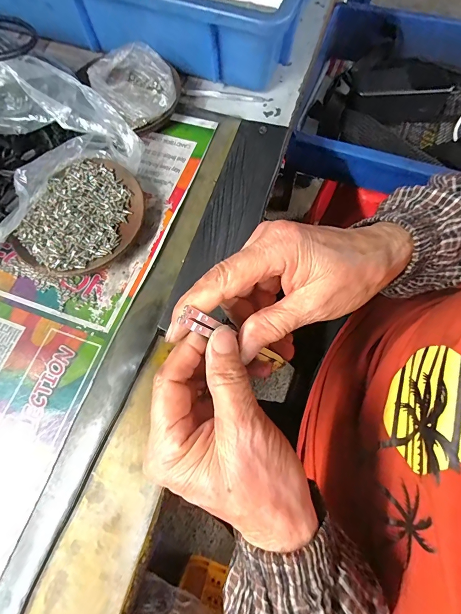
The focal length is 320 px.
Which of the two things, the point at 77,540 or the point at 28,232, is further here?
the point at 28,232

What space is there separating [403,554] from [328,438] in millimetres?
105

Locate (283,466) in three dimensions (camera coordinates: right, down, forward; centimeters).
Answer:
(2.6, 7.8, 15.6)

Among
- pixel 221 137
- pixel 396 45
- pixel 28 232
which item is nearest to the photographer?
pixel 28 232

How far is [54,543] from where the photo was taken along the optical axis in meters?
0.205

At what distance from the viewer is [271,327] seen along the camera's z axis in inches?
7.22

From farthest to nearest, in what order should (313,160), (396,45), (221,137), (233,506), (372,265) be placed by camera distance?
1. (396,45)
2. (313,160)
3. (221,137)
4. (372,265)
5. (233,506)

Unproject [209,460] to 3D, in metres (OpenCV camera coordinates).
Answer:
(-0.010, 0.074, 0.153)

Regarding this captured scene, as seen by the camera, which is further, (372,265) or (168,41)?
(168,41)

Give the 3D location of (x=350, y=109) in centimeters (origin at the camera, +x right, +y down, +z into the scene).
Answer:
(17.0, -28.0, 45.2)

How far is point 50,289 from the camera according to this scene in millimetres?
270

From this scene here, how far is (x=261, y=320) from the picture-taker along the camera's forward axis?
183 mm

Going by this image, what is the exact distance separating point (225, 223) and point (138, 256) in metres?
0.081

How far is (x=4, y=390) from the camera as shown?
0.242m

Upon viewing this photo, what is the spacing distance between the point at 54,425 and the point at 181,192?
220mm

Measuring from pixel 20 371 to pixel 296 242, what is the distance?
9.01 inches

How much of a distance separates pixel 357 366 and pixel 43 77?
40.4 cm

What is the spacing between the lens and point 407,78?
1.546ft

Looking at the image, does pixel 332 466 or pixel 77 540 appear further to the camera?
pixel 332 466

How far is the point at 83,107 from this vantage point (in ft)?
0.964

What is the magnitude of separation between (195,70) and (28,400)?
0.361m

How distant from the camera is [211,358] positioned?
0.569 feet

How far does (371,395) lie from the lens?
27.0 centimetres
